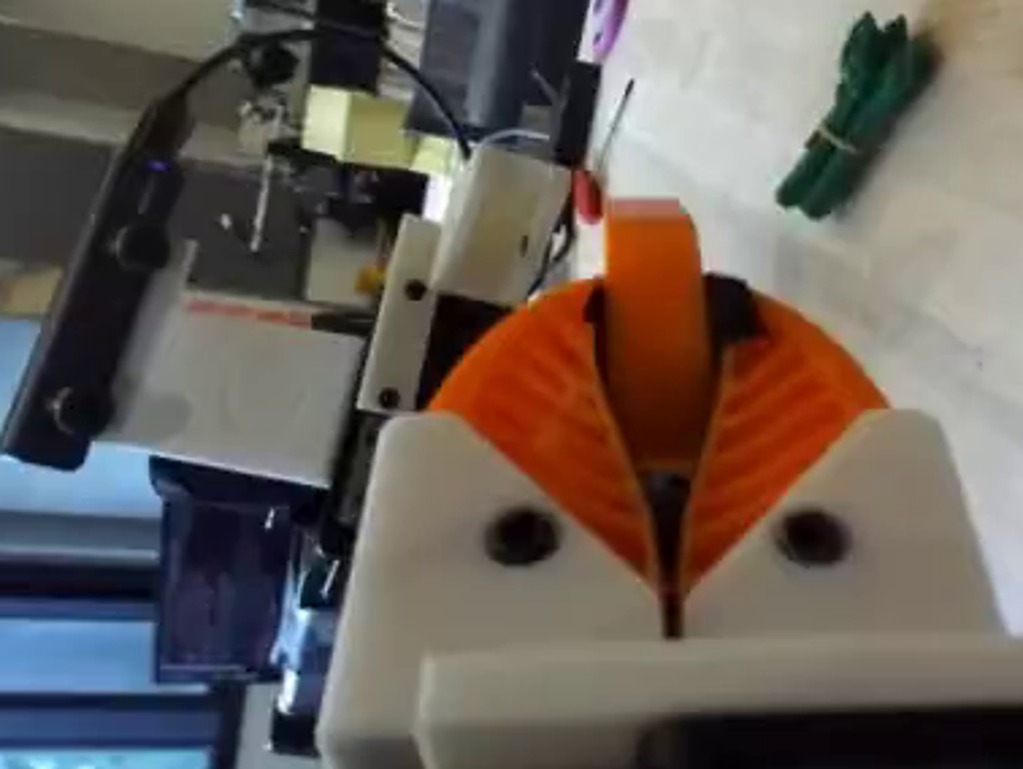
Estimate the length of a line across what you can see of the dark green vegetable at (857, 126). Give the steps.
Real size: about 9.2 cm
Opposite edges: (816, 218), (906, 18)
Apparent size = sqrt((906 - 816)^2 + (218 - 18)^2) = 219 px
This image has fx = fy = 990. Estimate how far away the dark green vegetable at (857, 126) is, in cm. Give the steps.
Depth = focal length * real size / apparent size = 990 * 9.2 / 219 = 41.6 cm
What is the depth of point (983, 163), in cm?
35.9
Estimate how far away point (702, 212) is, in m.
0.61
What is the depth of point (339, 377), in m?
0.36
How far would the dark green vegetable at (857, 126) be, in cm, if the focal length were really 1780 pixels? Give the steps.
Depth = focal length * real size / apparent size = 1780 * 9.2 / 219 = 74.8 cm
